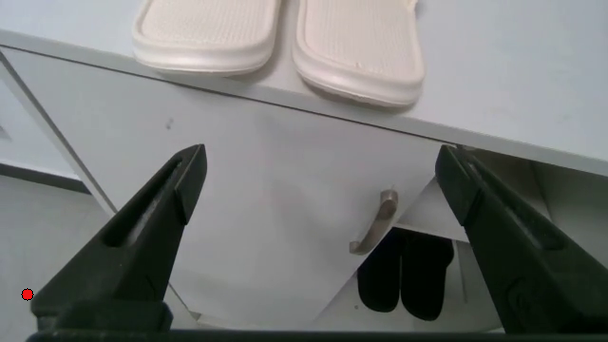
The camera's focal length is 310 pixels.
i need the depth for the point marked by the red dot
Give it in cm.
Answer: About 66.9 centimeters from the camera.
